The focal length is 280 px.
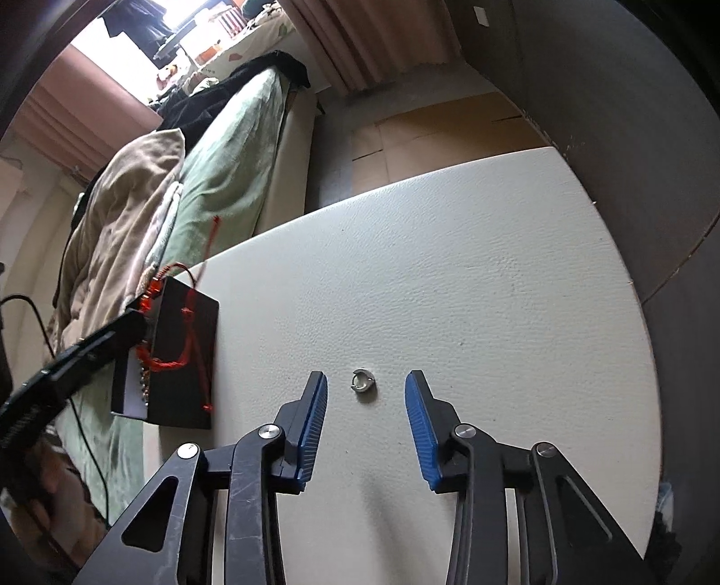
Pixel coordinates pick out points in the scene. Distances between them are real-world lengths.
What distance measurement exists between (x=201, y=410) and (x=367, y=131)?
115.0 centimetres

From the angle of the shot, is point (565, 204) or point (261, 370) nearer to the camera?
point (565, 204)

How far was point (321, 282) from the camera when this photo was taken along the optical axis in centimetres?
18.5

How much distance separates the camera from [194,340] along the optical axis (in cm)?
19.3

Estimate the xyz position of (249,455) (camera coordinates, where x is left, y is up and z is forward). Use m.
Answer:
(0.032, -0.041, 0.066)

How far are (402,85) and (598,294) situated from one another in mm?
1449

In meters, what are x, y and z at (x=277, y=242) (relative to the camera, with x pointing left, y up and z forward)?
(0.073, 0.057, 0.221)

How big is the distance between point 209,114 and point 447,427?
100.3 cm

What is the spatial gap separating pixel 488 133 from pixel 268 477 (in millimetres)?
1019

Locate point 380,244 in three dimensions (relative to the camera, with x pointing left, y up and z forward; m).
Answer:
(-0.011, 0.042, 0.175)

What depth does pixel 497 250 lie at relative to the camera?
14.0 centimetres

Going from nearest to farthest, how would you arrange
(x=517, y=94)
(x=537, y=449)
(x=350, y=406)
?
(x=537, y=449), (x=350, y=406), (x=517, y=94)

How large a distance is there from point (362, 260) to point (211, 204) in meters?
0.402

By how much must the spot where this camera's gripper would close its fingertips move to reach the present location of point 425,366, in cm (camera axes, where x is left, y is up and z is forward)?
(-3.0, 0.8, 0.7)

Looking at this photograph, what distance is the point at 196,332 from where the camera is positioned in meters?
0.197

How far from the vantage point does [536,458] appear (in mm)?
61

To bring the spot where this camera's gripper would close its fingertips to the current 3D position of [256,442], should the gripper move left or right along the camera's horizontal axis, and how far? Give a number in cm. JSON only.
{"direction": "left", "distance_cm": 3.3}

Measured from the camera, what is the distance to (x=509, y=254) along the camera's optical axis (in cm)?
13.6

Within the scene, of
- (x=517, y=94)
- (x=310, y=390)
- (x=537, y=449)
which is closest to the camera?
(x=537, y=449)

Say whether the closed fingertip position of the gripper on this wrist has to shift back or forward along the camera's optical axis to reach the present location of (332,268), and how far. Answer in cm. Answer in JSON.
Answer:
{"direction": "forward", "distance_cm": 5.6}

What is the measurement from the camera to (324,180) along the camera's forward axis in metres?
0.953

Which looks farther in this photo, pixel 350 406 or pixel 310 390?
pixel 350 406

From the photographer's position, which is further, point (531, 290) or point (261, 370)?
point (261, 370)

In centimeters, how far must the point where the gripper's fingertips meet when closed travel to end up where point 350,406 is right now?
2.5

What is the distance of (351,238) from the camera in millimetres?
188

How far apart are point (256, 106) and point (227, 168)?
312mm

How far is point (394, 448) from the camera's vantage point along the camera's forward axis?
0.128 meters
